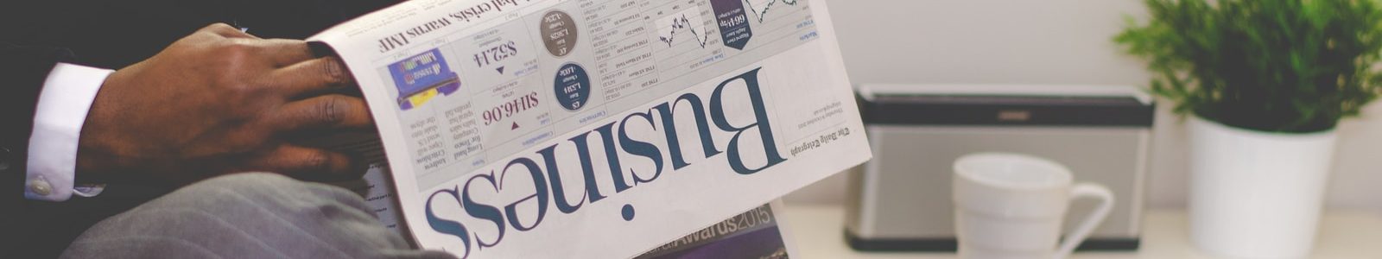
The z-distance from the camera to the white shirt cuff @ (61, 132) is 812 millimeters.
